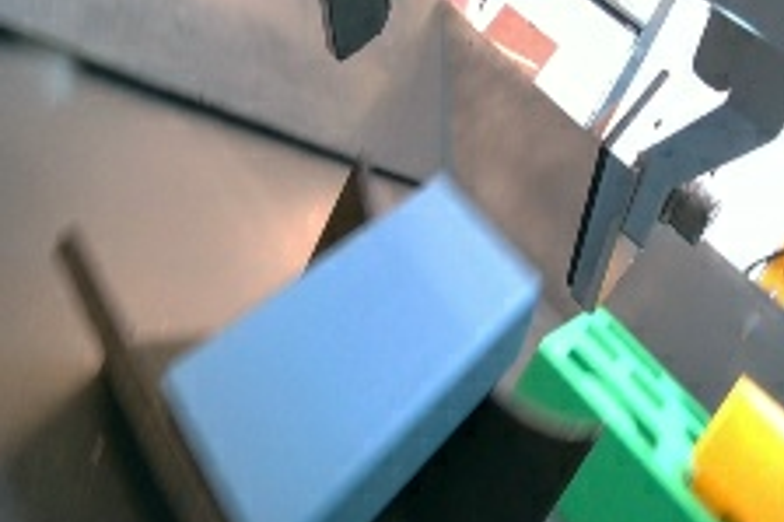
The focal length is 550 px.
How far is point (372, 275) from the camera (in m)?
0.164
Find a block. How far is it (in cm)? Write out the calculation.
Position in the image: (320, 404)
Opposite edges: (217, 500), (489, 228)
Apparent size = √((489 - 217)² + (500 - 228)²) = 385 px
Actual size ≈ 10.1 cm
Depth = focal length × actual size / apparent size = 550 × 10.1 / 385 = 14.4 cm
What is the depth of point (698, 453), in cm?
28.4
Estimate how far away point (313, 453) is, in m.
0.131
